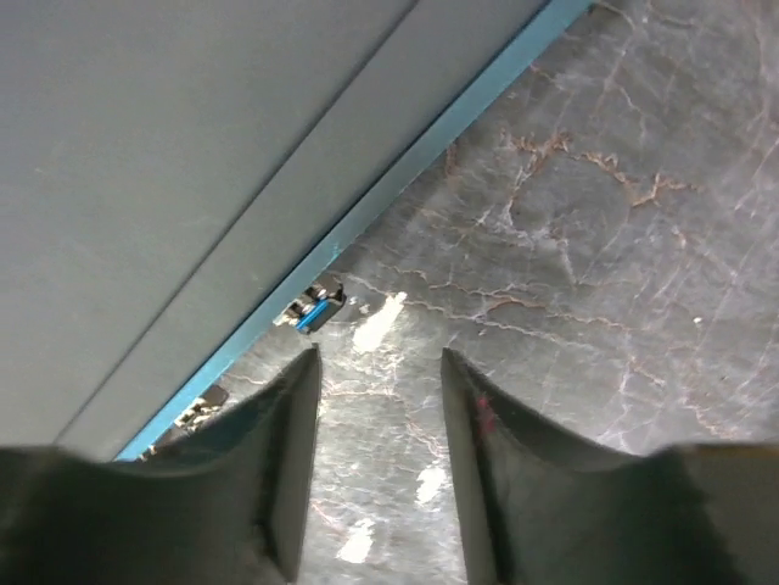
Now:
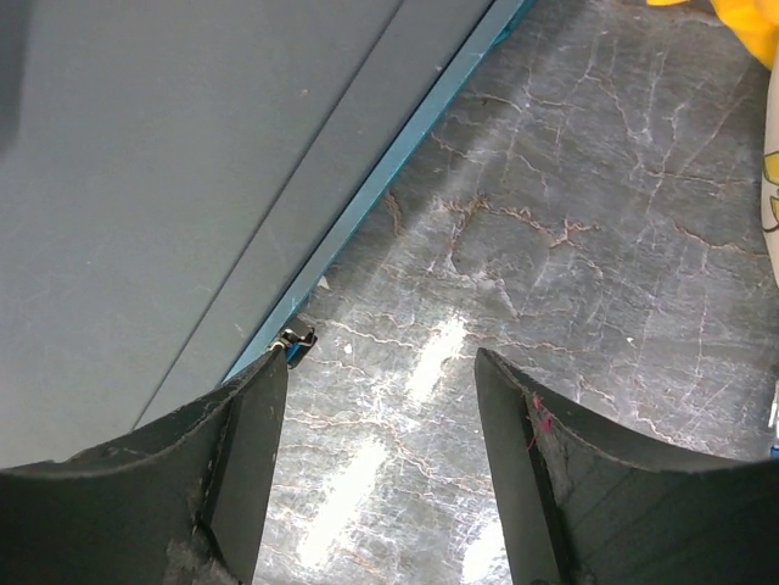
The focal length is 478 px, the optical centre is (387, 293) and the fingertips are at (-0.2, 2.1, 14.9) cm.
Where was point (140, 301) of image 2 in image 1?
[116, 230]
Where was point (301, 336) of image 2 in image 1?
[330, 293]
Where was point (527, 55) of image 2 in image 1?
out of view
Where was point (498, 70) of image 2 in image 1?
out of view
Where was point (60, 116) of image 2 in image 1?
out of view
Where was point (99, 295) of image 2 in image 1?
[54, 217]
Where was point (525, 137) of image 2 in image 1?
[632, 63]
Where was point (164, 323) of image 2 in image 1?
[149, 262]
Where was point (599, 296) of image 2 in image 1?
[675, 269]
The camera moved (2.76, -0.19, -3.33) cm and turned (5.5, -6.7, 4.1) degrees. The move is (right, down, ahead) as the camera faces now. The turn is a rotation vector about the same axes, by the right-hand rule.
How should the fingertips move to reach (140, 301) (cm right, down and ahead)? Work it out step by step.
Same point in image 1: (116, 230)
Lens distortion: small
Corrected for the turn = (116, 230) rotated by (-5.5, 6.7, -4.1) degrees = (185, 295)
Disparity in x = 185 - 140 = 45 px
Pixels from centre = 185 - 387 = -202 px
Depth = (focal length * move right - pixels from centre * move ahead) / disparity = (478 * 2.76 - (-202) * (-3.33)) / 45 = (1319.28 - 672.66) / 45 = 646.62 / 45 = 14.4 cm
Right of the camera = (x - centre x) * depth / focal length = (140 - 387) * 14.4 / 478 = -7.4 cm
Down from the camera = (y - centre y) * depth / focal length = (301 - 293) * 14.4 / 478 = 0.2 cm
From the fingertips = (right, down, depth) - fingertips = (-7.4, 0.2, 14.4) - (-0.2, 2.1, 14.9) = (-7.2, -1.9, -0.5) cm
Between the fingers? no
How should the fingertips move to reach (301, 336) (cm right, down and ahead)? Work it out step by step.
Same point in image 1: (330, 293)
Lens distortion: small
Corrected for the turn = (330, 293) rotated by (-5.5, 6.7, -4.1) degrees = (388, 341)
Disparity in x = 388 - 301 = 87 px
Pixels from centre = 388 - 387 = 1 px
Depth = (focal length * move right - pixels from centre * move ahead) / disparity = (478 * 2.76 - 1 * (-3.33)) / 87 = (1319.28 - (-3.33)) / 87 = 1322.61 / 87 = 15.2 cm
Right of the camera = (x - centre x) * depth / focal length = (301 - 387) * 15.2 / 478 = -2.7 cm
Down from the camera = (y - centre y) * depth / focal length = (336 - 293) * 15.2 / 478 = 1.4 cm
From the fingertips = (right, down, depth) - fingertips = (-2.7, 1.4, 15.2) - (-0.2, 2.1, 14.9) = (-2.5, -0.7, 0.3) cm
Between the fingers? maybe
